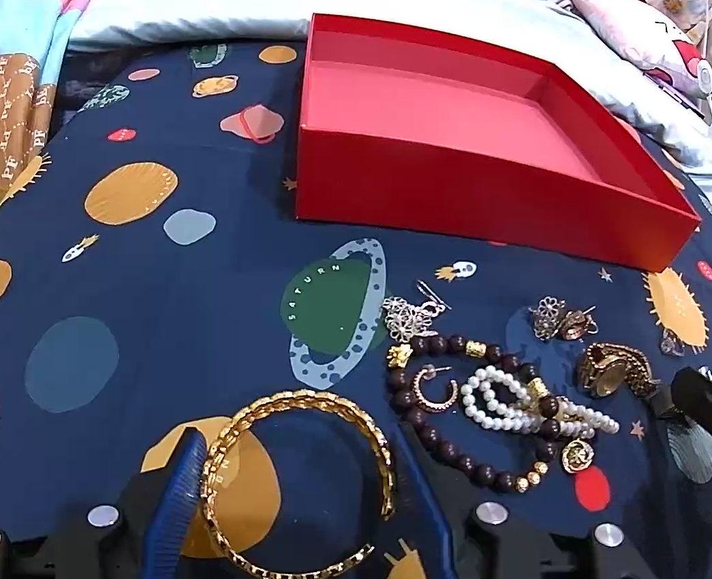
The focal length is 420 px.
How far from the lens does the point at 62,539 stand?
0.052 m

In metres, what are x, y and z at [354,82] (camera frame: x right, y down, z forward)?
(0.004, -0.170, 0.317)

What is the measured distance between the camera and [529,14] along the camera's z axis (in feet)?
2.436

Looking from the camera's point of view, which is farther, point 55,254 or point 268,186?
point 268,186

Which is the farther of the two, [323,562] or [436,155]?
[436,155]

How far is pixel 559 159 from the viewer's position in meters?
0.299

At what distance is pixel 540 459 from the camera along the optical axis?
13.1 centimetres

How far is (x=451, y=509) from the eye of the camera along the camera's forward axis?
0.077 m

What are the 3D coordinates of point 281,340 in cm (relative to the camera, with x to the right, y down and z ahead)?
(-2.8, 1.9, 15.4)

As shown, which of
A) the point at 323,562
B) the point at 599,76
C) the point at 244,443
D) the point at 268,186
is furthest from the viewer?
the point at 599,76

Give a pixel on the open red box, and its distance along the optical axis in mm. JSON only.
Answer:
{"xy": [471, 181], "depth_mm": 178}

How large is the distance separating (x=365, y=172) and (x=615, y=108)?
0.446m

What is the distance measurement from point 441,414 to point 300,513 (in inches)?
2.44

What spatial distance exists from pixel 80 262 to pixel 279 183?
0.358 feet

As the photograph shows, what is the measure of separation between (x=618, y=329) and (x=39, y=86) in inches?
18.75

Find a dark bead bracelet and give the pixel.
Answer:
(439, 419)

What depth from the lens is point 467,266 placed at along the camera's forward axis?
0.193m

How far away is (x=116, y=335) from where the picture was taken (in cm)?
14.1

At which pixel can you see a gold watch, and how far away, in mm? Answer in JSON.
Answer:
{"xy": [612, 369], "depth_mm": 159}

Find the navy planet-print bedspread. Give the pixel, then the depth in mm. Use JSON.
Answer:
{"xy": [90, 262], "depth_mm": 162}

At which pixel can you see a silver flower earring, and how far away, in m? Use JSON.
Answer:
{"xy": [407, 317], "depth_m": 0.170}

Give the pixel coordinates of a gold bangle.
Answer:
[295, 487]

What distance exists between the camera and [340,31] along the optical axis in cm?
32.4
